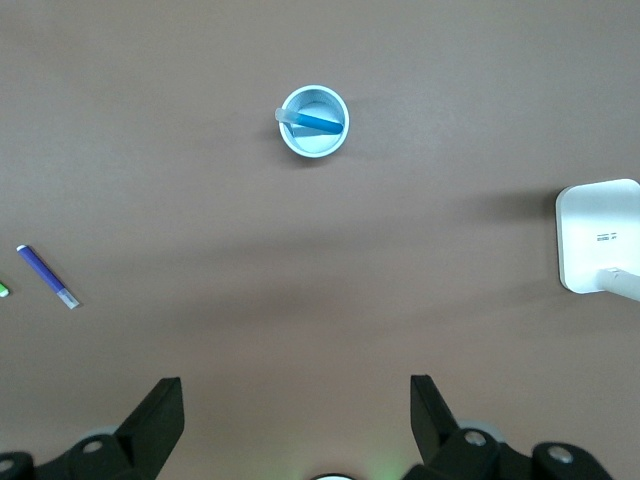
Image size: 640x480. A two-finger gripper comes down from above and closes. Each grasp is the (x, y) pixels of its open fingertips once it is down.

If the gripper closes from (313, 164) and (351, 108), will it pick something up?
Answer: Yes

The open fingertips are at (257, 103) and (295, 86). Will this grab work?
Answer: No

